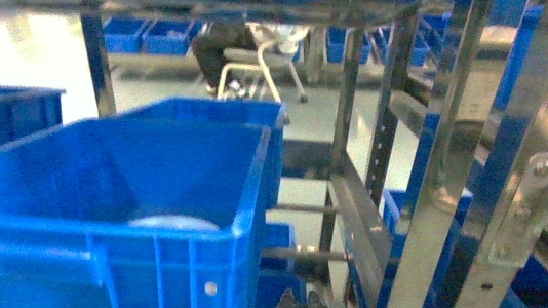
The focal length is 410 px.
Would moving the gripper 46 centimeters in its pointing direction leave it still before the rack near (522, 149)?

No.

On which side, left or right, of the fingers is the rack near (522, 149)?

Right.

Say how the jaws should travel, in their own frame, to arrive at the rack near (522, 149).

Right by 21.7 centimeters, down by 6.5 centimeters, forward by 26.7 centimeters.

